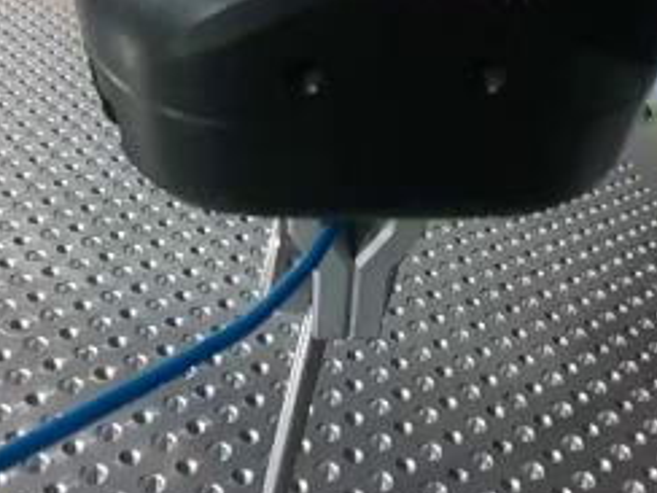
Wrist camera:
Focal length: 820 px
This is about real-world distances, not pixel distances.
Pixel (6,141) and pixel (28,90) sit about 7.6 cm from each other.
Pixel (157,276) sits 37.8 cm from the camera.
Comparing how far pixel (580,316) and pixel (480,370) are from the camera, the farther is pixel (580,316).
The camera is separated from pixel (488,467) by 31.8 cm.
The distance from the camera to pixel (286,324) comes out to 36.6 cm.
